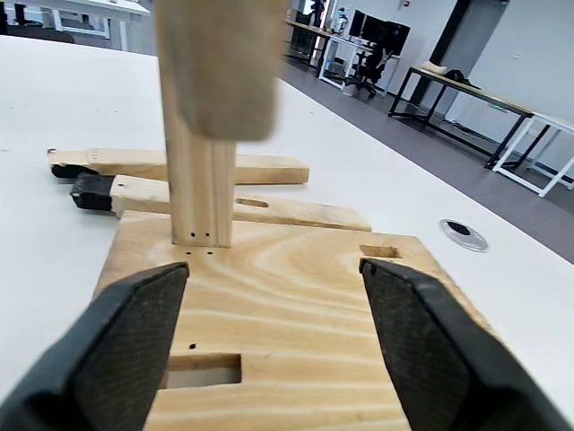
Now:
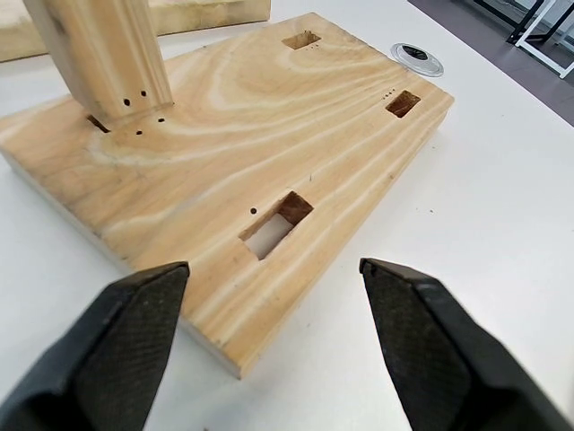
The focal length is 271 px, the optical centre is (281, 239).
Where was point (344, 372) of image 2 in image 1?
out of view
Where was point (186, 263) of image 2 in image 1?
on the gripper
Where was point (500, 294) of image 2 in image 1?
out of view
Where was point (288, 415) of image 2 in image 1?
out of view
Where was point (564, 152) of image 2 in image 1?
out of view
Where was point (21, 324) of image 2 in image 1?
out of view
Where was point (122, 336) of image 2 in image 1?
on the gripper
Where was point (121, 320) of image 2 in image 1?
on the gripper
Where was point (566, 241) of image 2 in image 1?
out of view
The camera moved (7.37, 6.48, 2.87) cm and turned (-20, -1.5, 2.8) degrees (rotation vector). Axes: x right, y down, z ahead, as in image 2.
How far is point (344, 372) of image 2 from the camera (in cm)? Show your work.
Match in image 1: out of view, so can't triangulate
Depth by eye: about 13.6 cm
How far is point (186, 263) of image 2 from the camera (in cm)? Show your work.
Match in image 1: it moves with the camera, so can't triangulate
Depth by eye: about 9.6 cm
